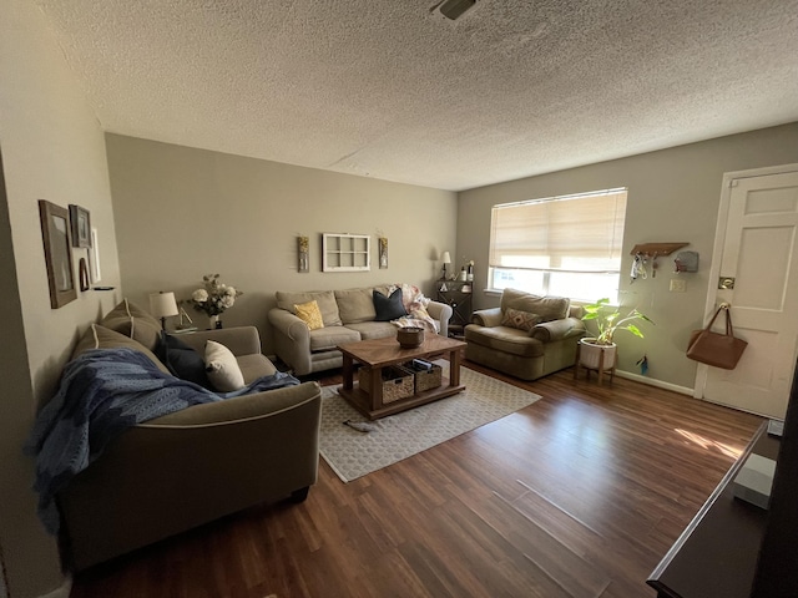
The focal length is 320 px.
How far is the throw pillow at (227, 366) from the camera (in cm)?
185.2
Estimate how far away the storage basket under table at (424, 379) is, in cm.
298.0
